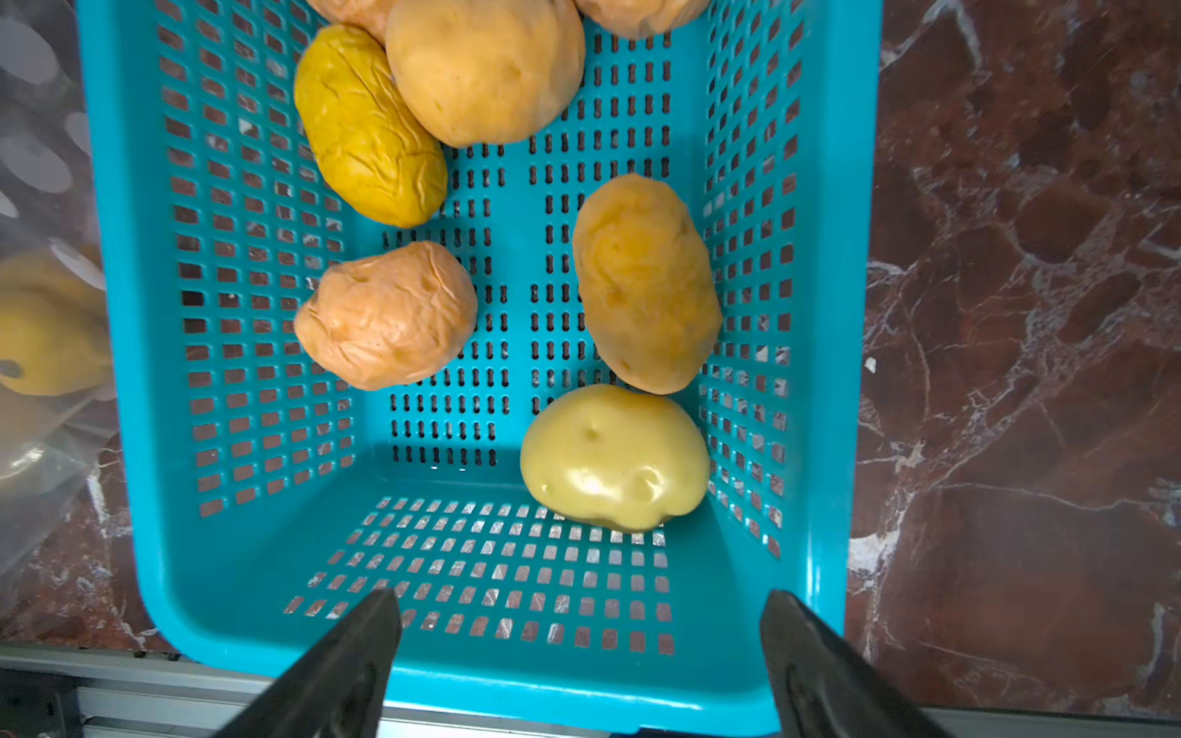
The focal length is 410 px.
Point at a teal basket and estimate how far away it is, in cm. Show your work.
Pixel: (576, 694)
Edge pixels: (115, 368), (859, 368)
Size in the image = 859 - 115 = 744 px
Physical size: about 26.3 cm
Depth = focal length * physical size / size in the image = 410 * 26.3 / 744 = 14.5 cm
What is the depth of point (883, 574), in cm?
22.8
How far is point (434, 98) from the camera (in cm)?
18.0
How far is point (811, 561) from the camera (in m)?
0.129
